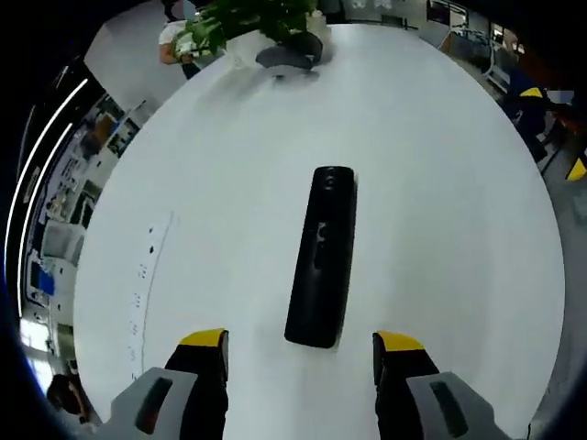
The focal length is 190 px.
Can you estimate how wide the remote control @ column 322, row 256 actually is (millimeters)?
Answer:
43mm
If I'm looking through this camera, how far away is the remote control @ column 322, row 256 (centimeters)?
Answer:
15.5cm
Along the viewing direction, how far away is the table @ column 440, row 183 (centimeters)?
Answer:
16.6cm
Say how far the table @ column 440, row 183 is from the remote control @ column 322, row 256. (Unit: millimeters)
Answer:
152mm
